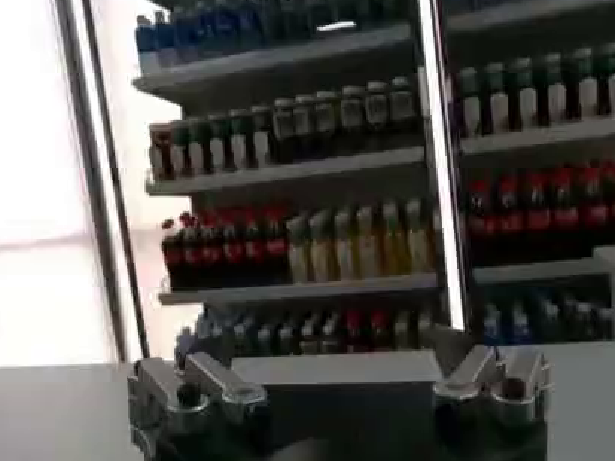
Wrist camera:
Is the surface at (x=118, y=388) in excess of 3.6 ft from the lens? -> No.
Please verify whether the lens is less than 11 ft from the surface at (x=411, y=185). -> Yes.
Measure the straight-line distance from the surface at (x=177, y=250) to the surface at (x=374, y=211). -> From the surface at (x=177, y=250) to the surface at (x=374, y=211) it is 2.1 ft.
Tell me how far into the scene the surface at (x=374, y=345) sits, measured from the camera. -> The estimated depth of the surface at (x=374, y=345) from the camera is 4.8 ft.
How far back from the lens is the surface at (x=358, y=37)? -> Relative to the camera, the surface at (x=358, y=37) sits at a depth of 4.6 ft.
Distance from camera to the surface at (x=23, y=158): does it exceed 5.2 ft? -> Yes.
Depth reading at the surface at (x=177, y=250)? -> The camera sees the surface at (x=177, y=250) at a depth of 5.3 ft.
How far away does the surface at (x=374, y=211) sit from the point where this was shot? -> Along the camera's viewing axis, the surface at (x=374, y=211) is 4.8 ft out.
